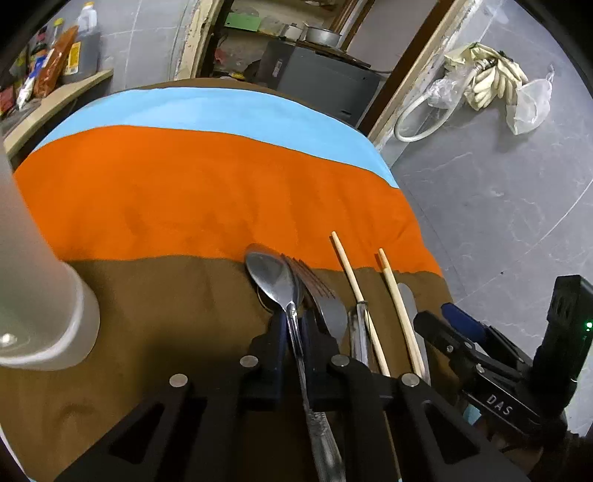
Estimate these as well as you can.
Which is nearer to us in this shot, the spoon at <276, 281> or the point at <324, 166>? the spoon at <276, 281>
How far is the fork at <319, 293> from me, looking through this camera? 13.3 centimeters
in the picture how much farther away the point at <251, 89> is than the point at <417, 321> 14.1 centimeters
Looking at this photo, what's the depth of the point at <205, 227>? 14.3 centimeters
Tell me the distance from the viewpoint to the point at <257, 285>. 13.4 centimeters
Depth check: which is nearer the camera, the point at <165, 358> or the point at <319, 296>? the point at <165, 358>
